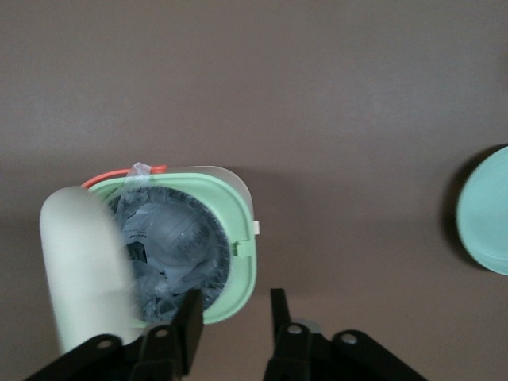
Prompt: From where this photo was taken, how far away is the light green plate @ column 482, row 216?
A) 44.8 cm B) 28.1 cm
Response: A)

